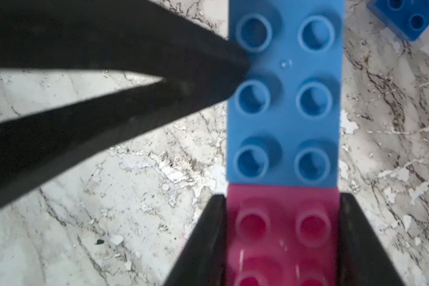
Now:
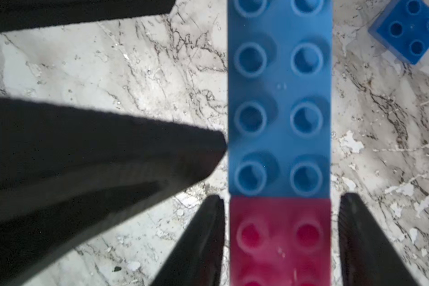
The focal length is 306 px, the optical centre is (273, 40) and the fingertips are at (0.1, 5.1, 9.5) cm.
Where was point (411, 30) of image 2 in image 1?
[411, 4]
